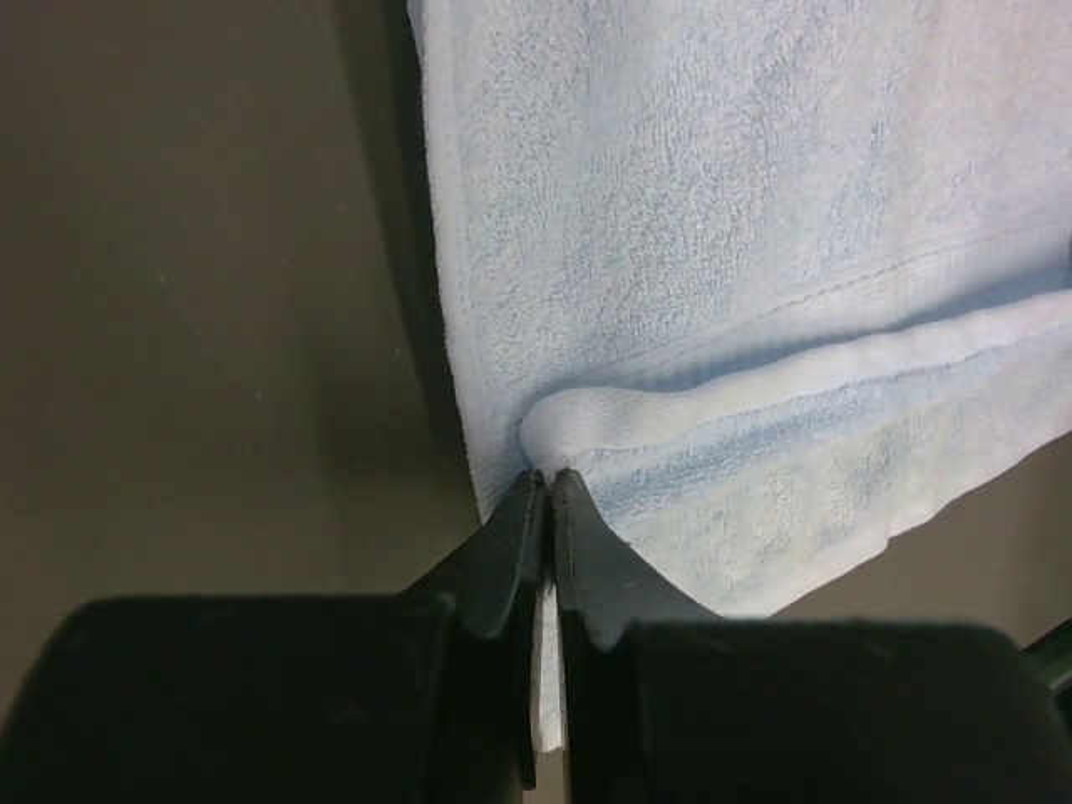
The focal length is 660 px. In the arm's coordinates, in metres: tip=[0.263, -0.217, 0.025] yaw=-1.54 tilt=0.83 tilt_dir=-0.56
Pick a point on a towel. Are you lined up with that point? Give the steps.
Towel: pixel (754, 238)
Going straight down, the gripper lands at: (529, 476)
Error right in the picture ≈ 0.065 m
Error up in the picture ≈ 0.055 m
Picture right, in the arm's axes = (cos(yaw), sin(yaw)) = (cos(-1.54), sin(-1.54)) = (0.031, -1.000)
Picture up, in the arm's axes = (-sin(yaw), cos(yaw)) = (1.000, 0.031)
Move = error right * picture right + error up * picture up = 0.065 * (0.031, -1.000) + 0.055 * (1.000, 0.031) = (0.057, -0.063) m
Goal = tip + move = (0.263, -0.217) + (0.057, -0.063) = (0.320, -0.280) m
Length of the move = sqrt(0.057^2 + (-0.063)^2) = 0.085 m
Lined up (within 0.02 m)? 0.085 >= 0.02, so no
